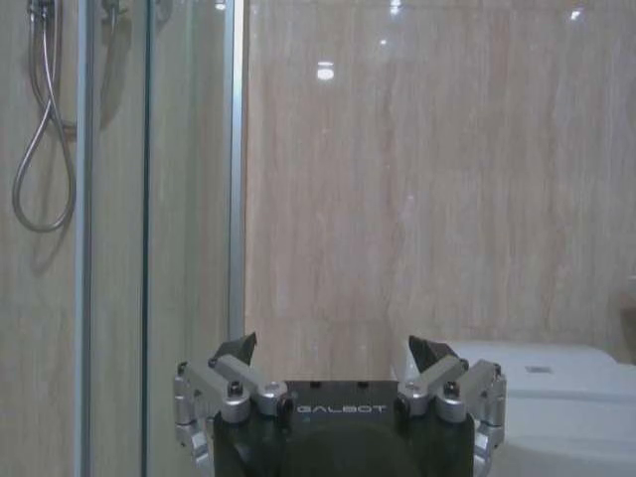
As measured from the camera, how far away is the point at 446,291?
698 millimetres

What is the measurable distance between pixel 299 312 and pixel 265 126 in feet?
1.081

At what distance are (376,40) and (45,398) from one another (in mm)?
984

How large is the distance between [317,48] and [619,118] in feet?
2.282

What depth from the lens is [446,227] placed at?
708 mm

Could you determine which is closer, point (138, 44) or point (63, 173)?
point (138, 44)

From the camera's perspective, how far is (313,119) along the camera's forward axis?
73.7 centimetres

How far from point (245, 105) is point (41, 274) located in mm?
562

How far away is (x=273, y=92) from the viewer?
0.743 meters

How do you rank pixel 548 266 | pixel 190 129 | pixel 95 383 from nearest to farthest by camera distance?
pixel 95 383 → pixel 190 129 → pixel 548 266

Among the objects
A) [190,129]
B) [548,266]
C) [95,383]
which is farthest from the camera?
[548,266]

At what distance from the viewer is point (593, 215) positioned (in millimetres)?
692

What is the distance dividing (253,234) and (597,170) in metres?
0.779

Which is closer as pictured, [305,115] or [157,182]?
[157,182]

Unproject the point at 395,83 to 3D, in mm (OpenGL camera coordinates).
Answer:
(177, 284, -737)

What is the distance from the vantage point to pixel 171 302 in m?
0.467

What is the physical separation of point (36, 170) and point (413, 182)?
2.921 ft

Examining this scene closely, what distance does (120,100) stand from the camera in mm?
354

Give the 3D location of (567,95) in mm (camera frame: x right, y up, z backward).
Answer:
(570, 260, -714)

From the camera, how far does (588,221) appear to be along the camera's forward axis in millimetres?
692

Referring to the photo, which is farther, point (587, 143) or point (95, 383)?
point (587, 143)

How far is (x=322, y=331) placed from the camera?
0.704 metres

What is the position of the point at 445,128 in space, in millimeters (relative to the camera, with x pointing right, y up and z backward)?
(291, 203, -725)
